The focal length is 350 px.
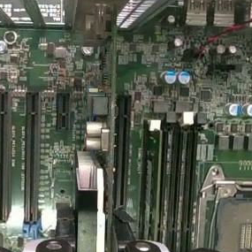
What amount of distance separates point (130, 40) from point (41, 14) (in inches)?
2.71

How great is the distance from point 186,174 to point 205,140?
2.7cm

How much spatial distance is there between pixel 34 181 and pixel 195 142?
0.11m

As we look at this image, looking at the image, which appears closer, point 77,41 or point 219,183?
point 77,41

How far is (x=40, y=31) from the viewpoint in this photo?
228 millimetres

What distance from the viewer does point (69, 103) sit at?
232 millimetres

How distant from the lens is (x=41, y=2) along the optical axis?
166 mm

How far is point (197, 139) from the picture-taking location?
25.0 centimetres

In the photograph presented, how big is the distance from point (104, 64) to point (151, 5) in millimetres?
84

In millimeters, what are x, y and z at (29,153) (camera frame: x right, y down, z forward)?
(-66, 19, 235)

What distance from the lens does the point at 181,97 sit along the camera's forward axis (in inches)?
9.81

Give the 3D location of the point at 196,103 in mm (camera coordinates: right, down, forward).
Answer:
(48, -16, 251)

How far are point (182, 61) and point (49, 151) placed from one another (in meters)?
0.11

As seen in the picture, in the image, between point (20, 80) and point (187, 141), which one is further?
point (187, 141)

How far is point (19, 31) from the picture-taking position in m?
0.23

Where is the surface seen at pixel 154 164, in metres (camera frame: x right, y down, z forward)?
(0.019, 0.027, 0.250)

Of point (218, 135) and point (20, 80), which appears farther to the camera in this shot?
point (218, 135)

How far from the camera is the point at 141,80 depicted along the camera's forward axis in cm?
24.3

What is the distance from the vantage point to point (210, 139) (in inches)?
10.05

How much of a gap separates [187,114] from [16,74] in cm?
11.7

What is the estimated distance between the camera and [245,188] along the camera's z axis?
0.26 meters
